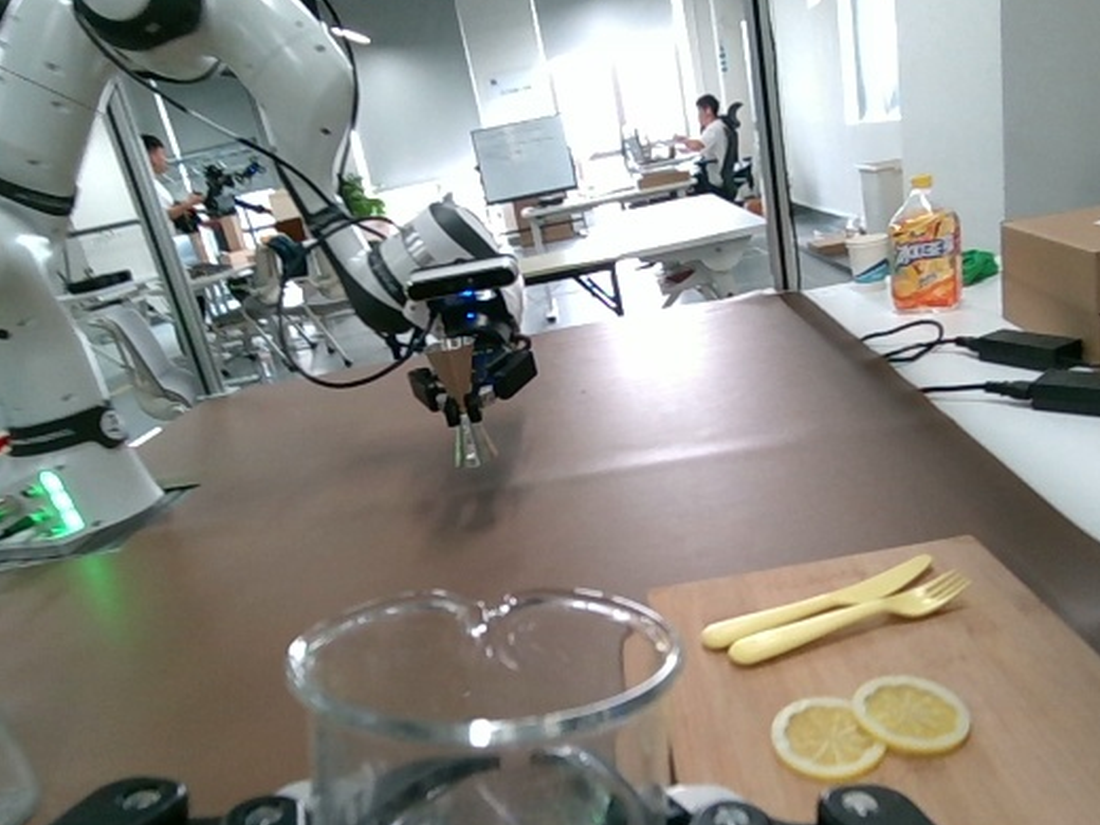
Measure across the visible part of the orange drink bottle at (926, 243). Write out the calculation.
Real size ≈ 9.6 cm
Edge pixels: (891, 243), (959, 243)
Size in pixels = 959 - 891 = 68 px
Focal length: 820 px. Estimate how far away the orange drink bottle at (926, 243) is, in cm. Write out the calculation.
Distance from the camera = focal length * real size / size in pixels = 820 * 9.6 / 68 = 115.8 cm
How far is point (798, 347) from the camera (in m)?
1.170
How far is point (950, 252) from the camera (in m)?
1.216
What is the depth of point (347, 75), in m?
0.961
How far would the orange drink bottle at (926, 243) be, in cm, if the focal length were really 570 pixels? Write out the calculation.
Distance from the camera = focal length * real size / size in pixels = 570 * 9.6 / 68 = 80.5 cm
